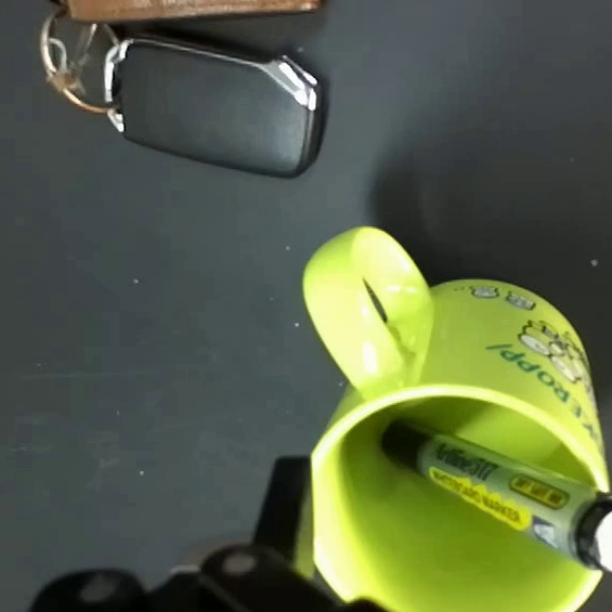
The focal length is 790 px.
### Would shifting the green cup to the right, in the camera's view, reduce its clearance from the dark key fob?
no

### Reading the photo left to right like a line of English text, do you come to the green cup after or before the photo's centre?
after

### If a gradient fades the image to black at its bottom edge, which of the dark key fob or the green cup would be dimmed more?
the green cup

